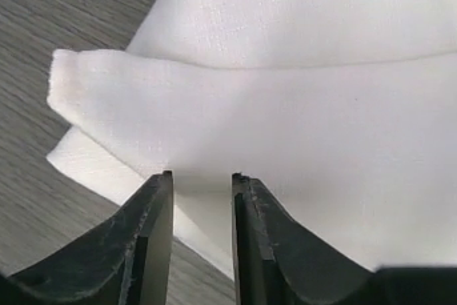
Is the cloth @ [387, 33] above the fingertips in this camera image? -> Yes.
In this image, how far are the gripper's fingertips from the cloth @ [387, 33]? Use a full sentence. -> The straight-line distance between the gripper tips and the cloth is 83 mm.
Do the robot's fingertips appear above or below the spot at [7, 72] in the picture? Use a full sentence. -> The robot's fingertips appear below the spot at [7, 72] in the picture.
